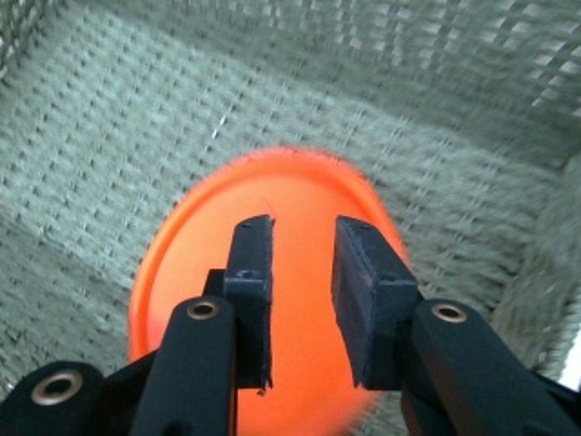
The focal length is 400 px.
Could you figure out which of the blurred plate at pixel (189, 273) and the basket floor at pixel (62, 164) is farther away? The basket floor is farther.
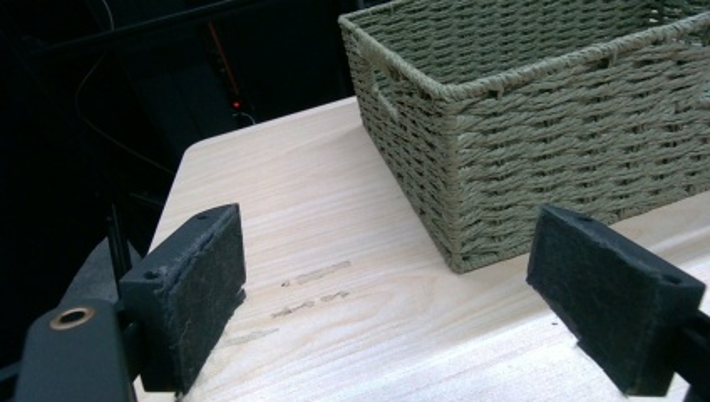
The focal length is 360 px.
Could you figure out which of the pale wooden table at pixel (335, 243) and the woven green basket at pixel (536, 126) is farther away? The pale wooden table is farther.
